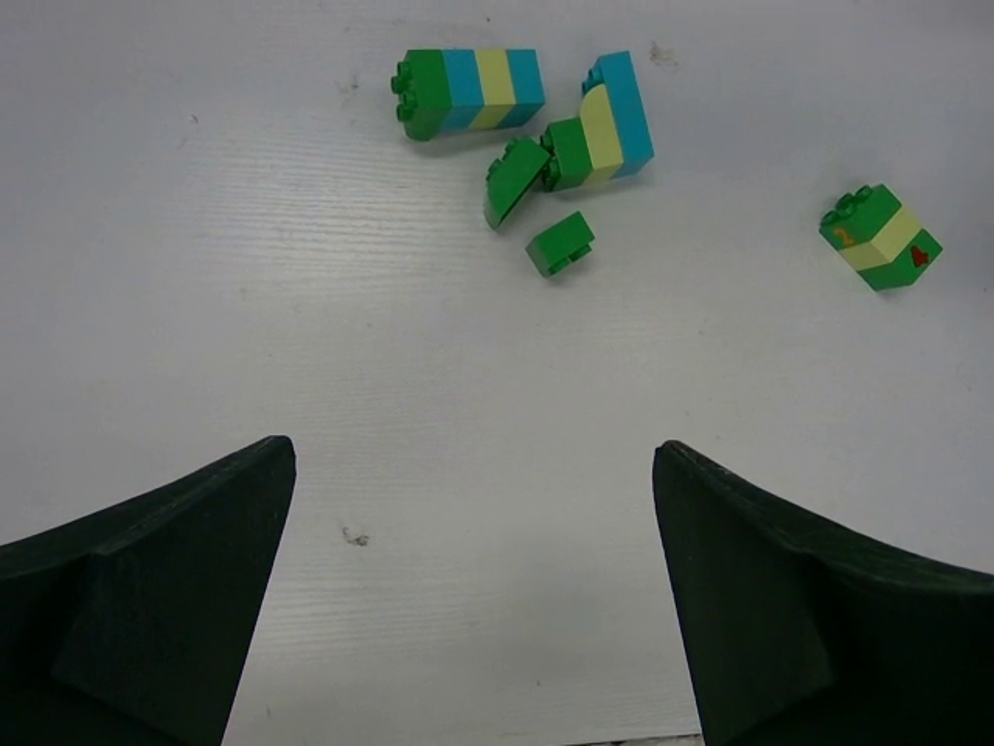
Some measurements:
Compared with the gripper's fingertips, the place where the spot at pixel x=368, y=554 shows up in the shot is lower.
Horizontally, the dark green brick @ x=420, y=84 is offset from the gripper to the left.
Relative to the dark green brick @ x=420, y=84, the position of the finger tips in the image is lower.
